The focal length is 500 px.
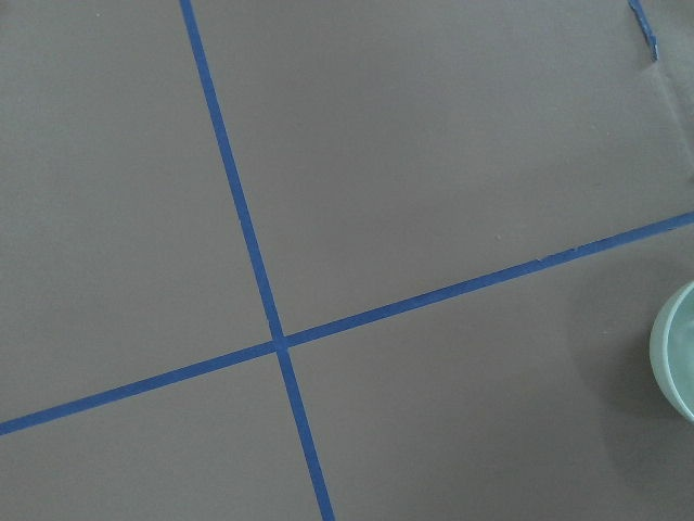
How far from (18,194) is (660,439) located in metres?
0.59

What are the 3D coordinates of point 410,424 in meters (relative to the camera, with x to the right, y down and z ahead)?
(0.053, 0.135, 0.424)

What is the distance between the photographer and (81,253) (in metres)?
0.43

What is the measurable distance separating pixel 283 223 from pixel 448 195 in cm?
14.9

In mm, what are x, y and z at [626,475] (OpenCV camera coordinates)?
(235, 179, 424)

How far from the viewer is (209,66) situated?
1.518ft

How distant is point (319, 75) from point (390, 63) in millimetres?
68

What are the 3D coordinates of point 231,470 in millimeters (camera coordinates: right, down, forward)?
(-95, 169, 413)

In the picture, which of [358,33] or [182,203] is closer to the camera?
[182,203]

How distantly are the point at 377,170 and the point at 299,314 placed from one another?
146 millimetres

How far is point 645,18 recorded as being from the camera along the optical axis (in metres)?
0.49

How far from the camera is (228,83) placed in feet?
1.51

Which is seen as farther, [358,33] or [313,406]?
[358,33]

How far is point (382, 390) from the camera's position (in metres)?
0.43

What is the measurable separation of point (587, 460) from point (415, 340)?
175 mm

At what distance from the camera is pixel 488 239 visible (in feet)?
1.47

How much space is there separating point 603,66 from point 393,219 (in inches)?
9.92

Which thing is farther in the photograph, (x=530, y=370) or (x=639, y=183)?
(x=639, y=183)

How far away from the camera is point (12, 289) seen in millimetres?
427

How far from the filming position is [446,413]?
1.398ft

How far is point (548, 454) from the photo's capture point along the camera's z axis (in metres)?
0.42
